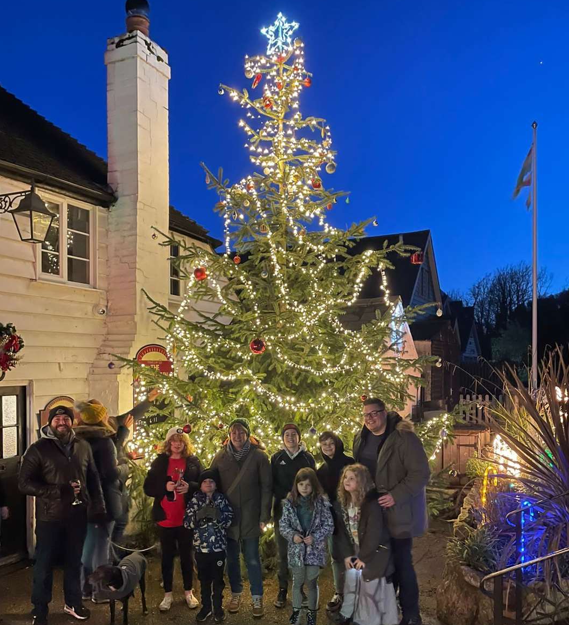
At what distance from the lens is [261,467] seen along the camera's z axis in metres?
5.01

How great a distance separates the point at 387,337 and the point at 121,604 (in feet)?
15.5

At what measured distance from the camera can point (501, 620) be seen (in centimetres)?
370

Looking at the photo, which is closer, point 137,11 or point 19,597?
point 19,597

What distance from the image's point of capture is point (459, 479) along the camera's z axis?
30.7ft

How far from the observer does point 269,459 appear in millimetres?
5918

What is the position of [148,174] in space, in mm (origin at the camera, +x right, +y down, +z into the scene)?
(-2034, -2062, 7840)

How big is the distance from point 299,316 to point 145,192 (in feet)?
10.7

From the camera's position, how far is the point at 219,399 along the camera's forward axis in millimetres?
6350

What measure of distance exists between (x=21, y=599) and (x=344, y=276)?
202 inches

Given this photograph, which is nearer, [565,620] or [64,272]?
[565,620]

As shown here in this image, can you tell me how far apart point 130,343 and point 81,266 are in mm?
1317

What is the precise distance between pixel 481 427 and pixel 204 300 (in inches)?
236

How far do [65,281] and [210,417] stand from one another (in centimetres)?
279

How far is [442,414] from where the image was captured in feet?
22.7

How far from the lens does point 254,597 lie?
494 cm

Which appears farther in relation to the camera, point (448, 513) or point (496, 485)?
point (448, 513)

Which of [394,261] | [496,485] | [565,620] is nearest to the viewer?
[565,620]

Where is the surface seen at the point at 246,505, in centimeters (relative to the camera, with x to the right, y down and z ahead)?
(-35, 182, 494)

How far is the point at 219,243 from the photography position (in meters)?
10.6

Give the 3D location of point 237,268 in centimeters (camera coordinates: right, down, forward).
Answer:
(-58, -54, 653)

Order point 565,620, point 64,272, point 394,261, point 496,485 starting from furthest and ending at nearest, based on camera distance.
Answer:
point 394,261, point 64,272, point 496,485, point 565,620

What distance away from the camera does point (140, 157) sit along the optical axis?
7711 millimetres
